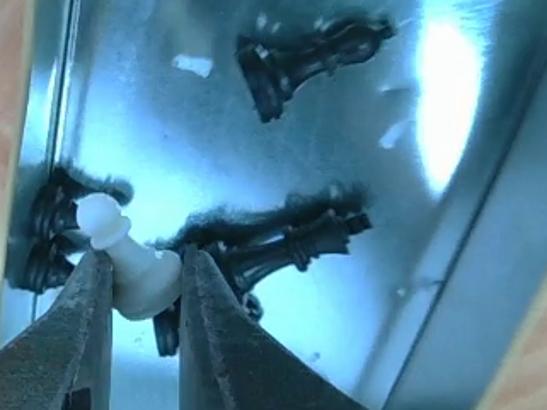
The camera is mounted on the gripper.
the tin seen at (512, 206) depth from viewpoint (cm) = 19.0
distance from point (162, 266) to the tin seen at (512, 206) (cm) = 9.8
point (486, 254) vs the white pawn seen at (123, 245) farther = point (486, 254)
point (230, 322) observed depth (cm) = 10.4
